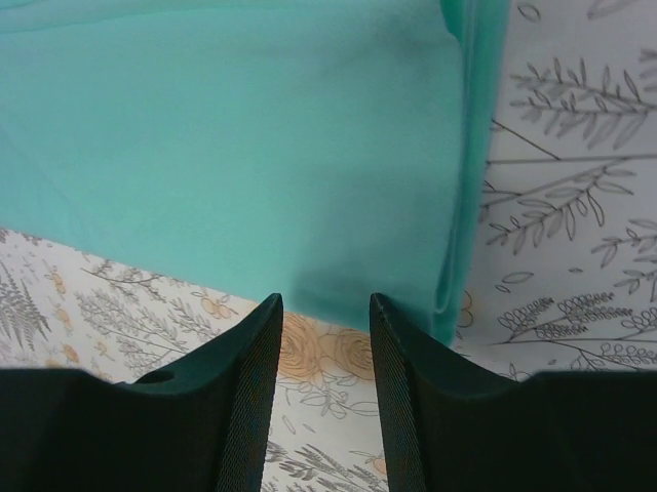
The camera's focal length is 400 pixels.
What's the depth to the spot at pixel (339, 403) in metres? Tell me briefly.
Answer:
The spot at pixel (339, 403) sits 0.193 m from the camera.
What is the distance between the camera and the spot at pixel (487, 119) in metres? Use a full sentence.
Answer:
Along the camera's viewing axis, the spot at pixel (487, 119) is 0.113 m out.
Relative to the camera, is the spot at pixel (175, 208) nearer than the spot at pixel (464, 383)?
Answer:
no
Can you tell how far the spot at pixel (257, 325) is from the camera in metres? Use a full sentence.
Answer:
Seen from the camera, the spot at pixel (257, 325) lies at a depth of 0.108 m.
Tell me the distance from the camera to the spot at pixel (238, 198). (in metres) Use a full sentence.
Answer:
Seen from the camera, the spot at pixel (238, 198) lies at a depth of 0.169 m.
